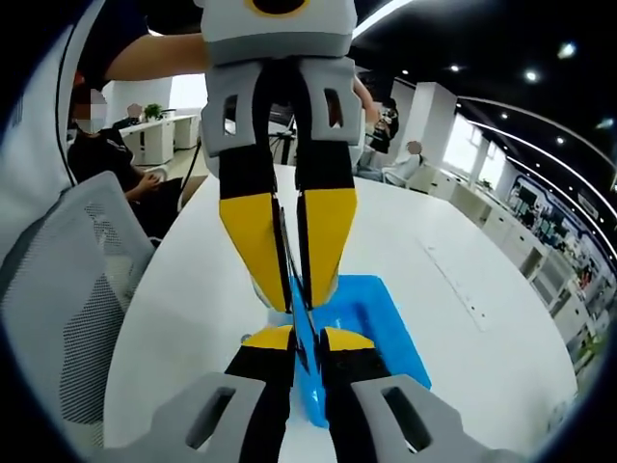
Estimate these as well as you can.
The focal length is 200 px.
> Tell me the distance from the viewpoint to the spot at 315,221. Answer in centimetres. No need to be exact.
8 cm
> Tell me the distance from the viewpoint to the spot at 230,323. Answer in centimetres. No need to be exact.
21 cm
> Tell me the distance from the viewpoint to the spot at 325,80. Answer in centimetres. No need to be exact.
8 cm
> Tell me the distance from the viewpoint to the spot at 319,323. Answer in centimetres. No need to be exact.
24 cm
> Tell me the distance from the viewpoint to the spot at 439,137. Answer in centimetres. No need to be exact.
333 cm
> Tell me the distance from the viewpoint to the spot at 400,87. Answer in centimetres. No need to be exact.
336 cm
